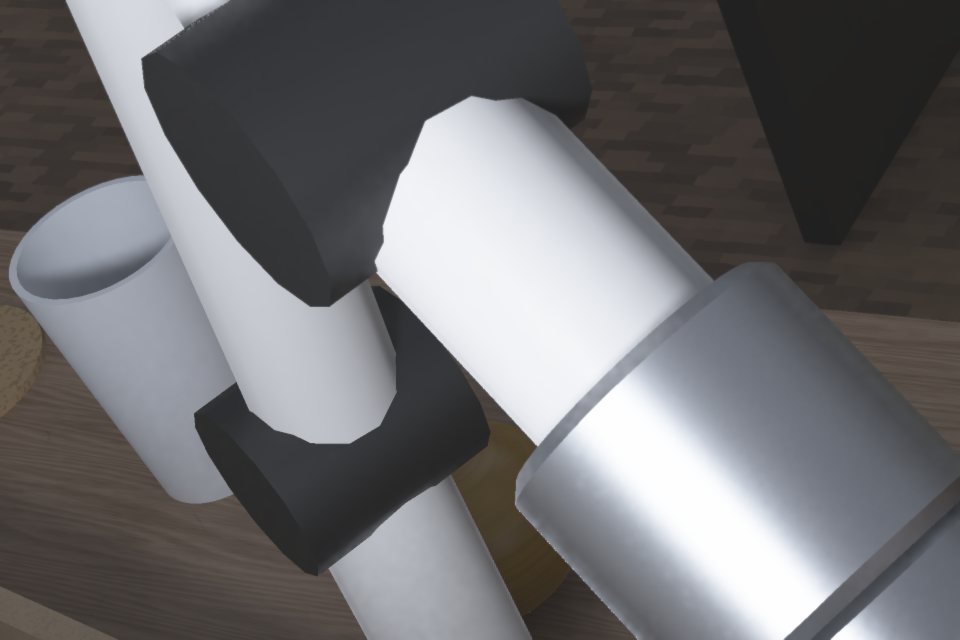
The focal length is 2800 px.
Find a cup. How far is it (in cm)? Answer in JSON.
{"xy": [129, 325], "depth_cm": 97.1}
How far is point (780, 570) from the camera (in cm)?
44.9
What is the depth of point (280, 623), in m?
0.970
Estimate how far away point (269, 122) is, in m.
0.466
